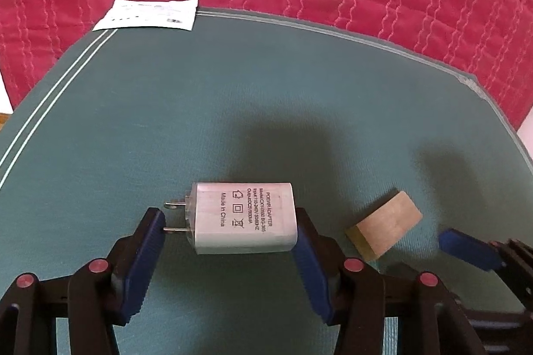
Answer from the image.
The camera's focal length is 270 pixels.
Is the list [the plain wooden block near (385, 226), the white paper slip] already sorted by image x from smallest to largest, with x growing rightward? no
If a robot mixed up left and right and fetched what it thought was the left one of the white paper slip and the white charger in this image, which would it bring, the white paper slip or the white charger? the white charger
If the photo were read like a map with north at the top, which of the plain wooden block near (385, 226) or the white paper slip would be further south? the plain wooden block
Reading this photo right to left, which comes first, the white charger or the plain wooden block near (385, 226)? the plain wooden block
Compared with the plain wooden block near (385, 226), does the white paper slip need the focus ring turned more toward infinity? yes
